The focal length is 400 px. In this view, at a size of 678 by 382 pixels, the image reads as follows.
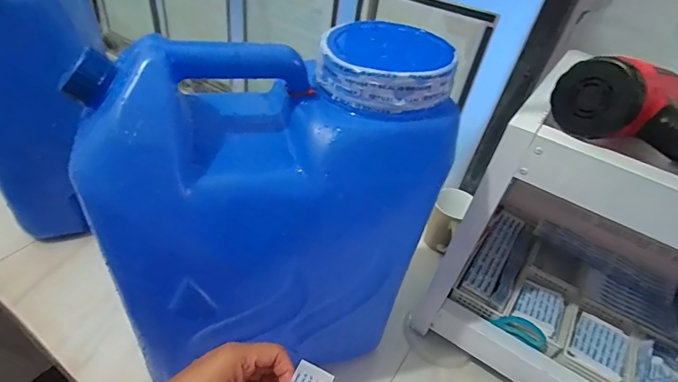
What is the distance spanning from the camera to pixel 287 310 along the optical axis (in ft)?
1.288

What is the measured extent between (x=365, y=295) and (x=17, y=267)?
549mm

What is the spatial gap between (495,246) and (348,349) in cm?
29.6

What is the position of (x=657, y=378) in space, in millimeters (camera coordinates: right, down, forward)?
(388, 230, 506)

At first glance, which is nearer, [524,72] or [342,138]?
[342,138]

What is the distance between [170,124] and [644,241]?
2.488ft

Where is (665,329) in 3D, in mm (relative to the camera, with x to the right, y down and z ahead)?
(446, 190, 571)

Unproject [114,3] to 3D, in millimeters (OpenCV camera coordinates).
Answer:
(-675, -560, 1180)

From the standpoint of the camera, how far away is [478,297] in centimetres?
56.8

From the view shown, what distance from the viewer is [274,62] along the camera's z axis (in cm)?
33.3

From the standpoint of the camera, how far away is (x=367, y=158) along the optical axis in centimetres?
32.6

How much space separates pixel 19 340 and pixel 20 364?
66 millimetres

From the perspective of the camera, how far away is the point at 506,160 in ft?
1.353

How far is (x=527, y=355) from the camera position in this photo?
0.540 metres

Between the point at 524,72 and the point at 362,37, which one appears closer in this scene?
the point at 362,37

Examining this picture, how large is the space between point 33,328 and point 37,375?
1.856 feet

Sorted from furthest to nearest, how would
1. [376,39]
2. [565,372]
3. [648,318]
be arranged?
[648,318], [565,372], [376,39]

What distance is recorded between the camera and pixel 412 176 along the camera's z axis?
35.8 cm

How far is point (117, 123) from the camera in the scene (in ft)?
0.865

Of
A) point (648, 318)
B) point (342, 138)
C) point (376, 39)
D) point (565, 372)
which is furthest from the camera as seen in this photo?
point (648, 318)

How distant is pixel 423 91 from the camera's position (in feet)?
1.048

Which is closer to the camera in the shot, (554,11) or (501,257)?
(554,11)

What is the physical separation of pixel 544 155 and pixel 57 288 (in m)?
0.675
